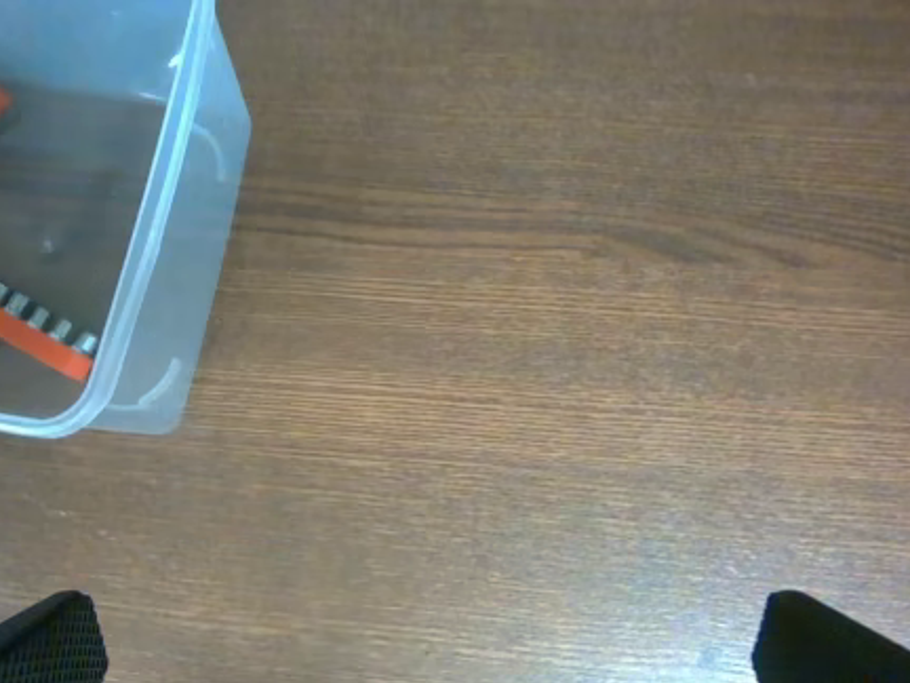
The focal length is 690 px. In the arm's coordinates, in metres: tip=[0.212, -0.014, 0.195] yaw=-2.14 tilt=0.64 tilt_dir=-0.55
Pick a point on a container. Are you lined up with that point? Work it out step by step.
Container: pixel (95, 182)
Where the gripper would land, going straight down: (425, 556)
Error right in the picture ≈ -0.164 m
Error up in the picture ≈ 0.177 m
Picture right, in the arm's axes = (cos(yaw), sin(yaw)) = (cos(-2.14), sin(-2.14)) = (-0.539, -0.842)
Picture up, in the arm's axes = (-sin(yaw), cos(yaw)) = (0.842, -0.539)
Move = error right * picture right + error up * picture up = -0.164 * (-0.539, -0.842) + 0.177 * (0.842, -0.539) = (0.237, 0.043) m
Goal = tip + move = (0.212, -0.014) + (0.237, 0.043) = (0.449, 0.029) m
Length of the move = sqrt(0.237^2 + 0.043^2) = 0.241 m
Lined up (within 0.02 m)? 0.241 >= 0.02, so no
